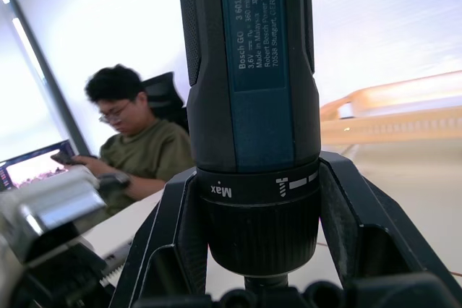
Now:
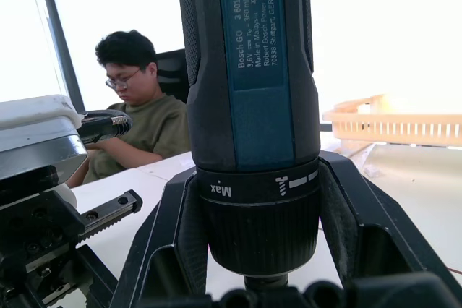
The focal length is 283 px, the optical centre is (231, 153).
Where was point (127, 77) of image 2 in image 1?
[119, 110]
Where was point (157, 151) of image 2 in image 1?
[159, 176]
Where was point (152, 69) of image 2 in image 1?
[142, 98]
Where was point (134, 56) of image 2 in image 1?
[122, 89]
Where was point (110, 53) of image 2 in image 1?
[99, 91]
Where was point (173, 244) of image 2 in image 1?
on the gripper
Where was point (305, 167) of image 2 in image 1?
on the gripper
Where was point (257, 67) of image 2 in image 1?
moved
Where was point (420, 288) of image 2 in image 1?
on the gripper
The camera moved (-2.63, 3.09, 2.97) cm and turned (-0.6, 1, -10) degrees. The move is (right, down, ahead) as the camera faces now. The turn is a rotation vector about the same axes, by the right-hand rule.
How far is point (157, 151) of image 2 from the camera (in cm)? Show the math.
Match in image 1: (159, 176)
Lens distortion: small
Without the rotation = (159, 176) rotated by (0.6, -1, 10) degrees = (151, 160)
Disparity in y = 160 − 151 = 9 px, too small to triangulate
Depth ≈ 89.9 cm
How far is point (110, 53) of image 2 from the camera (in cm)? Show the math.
Match in image 1: (99, 91)
Lens distortion: small
Without the rotation = (99, 91) rotated by (0.6, -1, 10) degrees = (106, 65)
Disparity in y = 65 − 53 = 12 px
Pixels from centre = 65 − 153 = -88 px
Depth = (focal length × move down − pixels from centre × move ahead) ÷ disparity = (283 × 3.09 − (-88) × 2.97) ÷ 12 = (874.47 − (-261.36)) ÷ 12 = 1135.83 ÷ 12 = 94.7 cm
